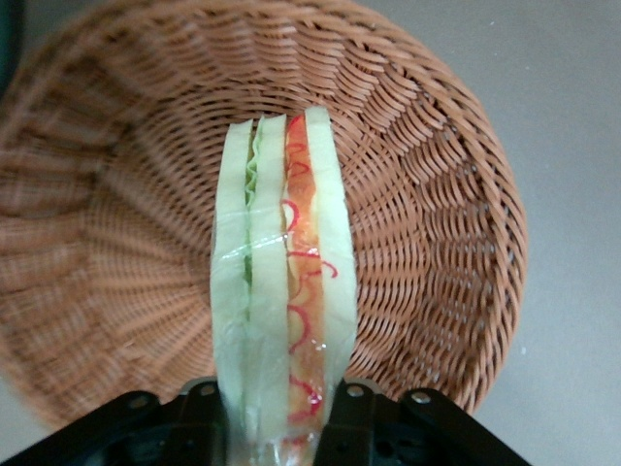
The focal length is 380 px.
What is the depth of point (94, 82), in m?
0.184
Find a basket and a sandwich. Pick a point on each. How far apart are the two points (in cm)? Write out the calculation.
Basket: pixel (417, 185), depth ≈ 22.1 cm
Sandwich: pixel (277, 282), depth ≈ 12.3 cm
Offset across the image ≈ 8.6 cm
Depth offset = 22.1 - 12.3 = 9.8 cm
Distance = √(offset across the image² + depth offset²) = √(8.6² + 9.8²) = 13.0 cm
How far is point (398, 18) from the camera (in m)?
0.212
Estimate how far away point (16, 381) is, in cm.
21.3
